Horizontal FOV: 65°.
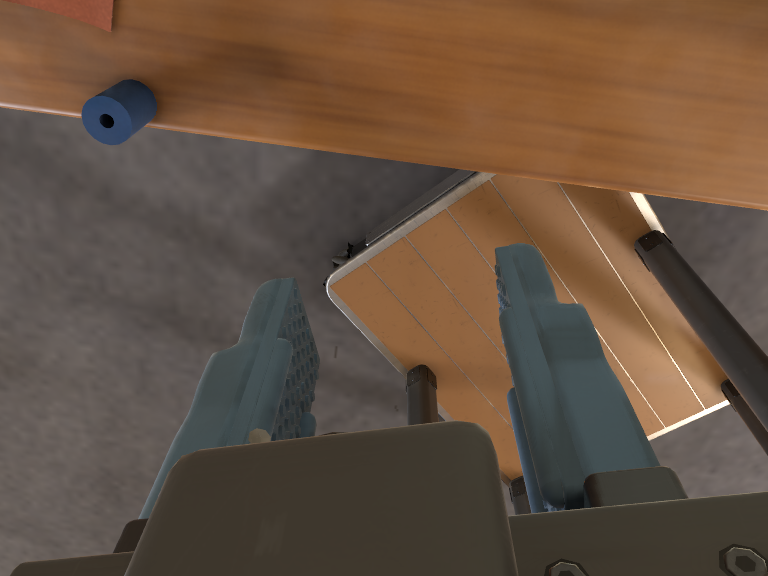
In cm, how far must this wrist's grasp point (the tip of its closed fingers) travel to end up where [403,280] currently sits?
97.1

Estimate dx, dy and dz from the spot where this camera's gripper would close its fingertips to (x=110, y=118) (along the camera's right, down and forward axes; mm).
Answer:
(-159, -100, 178)

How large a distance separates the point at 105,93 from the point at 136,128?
2.3 cm

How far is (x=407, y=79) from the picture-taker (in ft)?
1.15

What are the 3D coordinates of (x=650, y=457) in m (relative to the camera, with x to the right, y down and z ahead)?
(0.038, 0.024, 0.086)

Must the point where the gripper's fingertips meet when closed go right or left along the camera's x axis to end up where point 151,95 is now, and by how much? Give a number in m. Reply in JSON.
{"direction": "left", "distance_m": 0.142}

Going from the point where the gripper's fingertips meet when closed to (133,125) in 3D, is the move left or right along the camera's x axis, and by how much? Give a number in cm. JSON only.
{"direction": "left", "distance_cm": 14.2}

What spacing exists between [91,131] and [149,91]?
45 millimetres

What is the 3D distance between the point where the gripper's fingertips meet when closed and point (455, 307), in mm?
1009

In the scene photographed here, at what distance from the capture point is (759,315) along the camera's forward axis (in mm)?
1320

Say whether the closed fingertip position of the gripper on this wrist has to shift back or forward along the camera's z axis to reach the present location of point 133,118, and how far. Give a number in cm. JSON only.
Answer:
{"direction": "forward", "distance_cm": 16.9}

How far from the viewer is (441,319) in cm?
117.2

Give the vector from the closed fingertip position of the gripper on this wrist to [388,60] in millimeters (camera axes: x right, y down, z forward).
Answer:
(-2, -136, 186)

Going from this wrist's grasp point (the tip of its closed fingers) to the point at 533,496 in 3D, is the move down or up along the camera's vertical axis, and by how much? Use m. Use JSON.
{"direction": "down", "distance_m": 0.034}

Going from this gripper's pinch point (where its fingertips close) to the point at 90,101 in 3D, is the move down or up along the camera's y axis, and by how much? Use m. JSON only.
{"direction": "up", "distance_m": 0.105}

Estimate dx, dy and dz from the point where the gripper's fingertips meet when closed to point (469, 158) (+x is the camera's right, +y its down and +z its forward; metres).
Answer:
(0.049, -0.086, 0.215)

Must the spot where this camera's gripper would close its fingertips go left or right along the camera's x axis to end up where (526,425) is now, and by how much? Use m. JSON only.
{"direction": "right", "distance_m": 0.019}

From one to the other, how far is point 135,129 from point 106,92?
0.076 feet

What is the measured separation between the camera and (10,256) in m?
1.28

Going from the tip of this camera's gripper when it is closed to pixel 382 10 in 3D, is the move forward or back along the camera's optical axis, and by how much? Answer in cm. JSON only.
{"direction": "forward", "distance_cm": 17.2}
